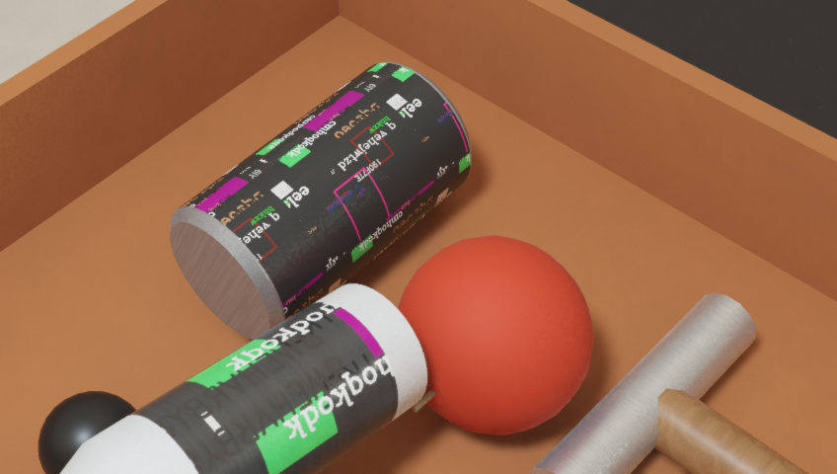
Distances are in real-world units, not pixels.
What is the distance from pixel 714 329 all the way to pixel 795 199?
0.224 feet

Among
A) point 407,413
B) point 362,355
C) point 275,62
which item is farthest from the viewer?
point 275,62

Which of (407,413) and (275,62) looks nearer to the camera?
(407,413)

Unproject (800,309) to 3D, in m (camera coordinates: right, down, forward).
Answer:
(0.161, 0.031, 0.547)

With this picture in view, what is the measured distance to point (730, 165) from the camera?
1.790 feet

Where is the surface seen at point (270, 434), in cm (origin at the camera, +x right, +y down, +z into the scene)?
(-4.7, 6.3, 41.5)

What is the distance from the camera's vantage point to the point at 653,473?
49.6 cm

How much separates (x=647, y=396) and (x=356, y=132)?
157mm

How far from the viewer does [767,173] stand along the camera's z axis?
0.534 m

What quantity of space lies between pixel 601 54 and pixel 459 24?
84mm

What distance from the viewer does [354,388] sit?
0.437 m

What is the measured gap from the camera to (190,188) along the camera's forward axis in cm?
60.0

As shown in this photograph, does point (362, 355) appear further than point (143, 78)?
No

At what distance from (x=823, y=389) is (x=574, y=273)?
0.371ft

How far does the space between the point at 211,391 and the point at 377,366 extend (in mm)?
59

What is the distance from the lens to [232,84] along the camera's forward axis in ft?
2.105

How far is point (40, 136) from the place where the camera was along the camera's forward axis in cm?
55.9

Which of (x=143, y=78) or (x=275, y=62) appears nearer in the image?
(x=143, y=78)

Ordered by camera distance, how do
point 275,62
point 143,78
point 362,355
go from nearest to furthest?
point 362,355
point 143,78
point 275,62

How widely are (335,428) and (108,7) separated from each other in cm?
134.5

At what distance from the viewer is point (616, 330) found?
542 mm

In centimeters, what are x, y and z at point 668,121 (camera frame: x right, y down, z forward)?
(10.7, -4.9, 55.6)

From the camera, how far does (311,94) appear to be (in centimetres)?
64.1
